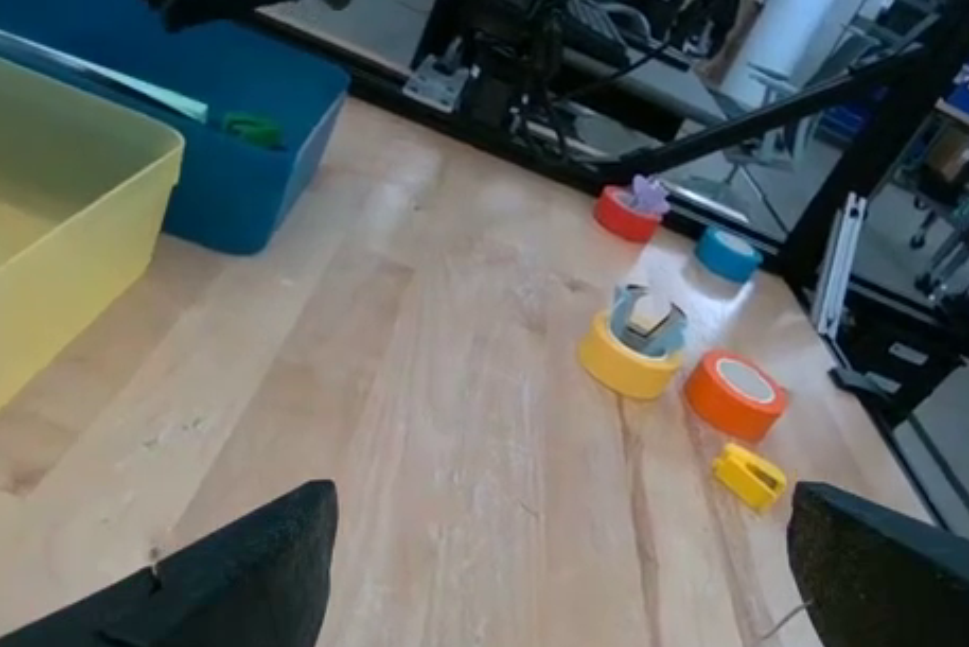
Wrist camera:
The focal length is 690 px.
To be centred horizontally in the shot, must the orange tape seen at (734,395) move to the right or to the left?
=> Left.
Is moving left what the yellow tape roll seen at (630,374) must do to come in line with the stationary gripper? (yes/no)
=> Yes.
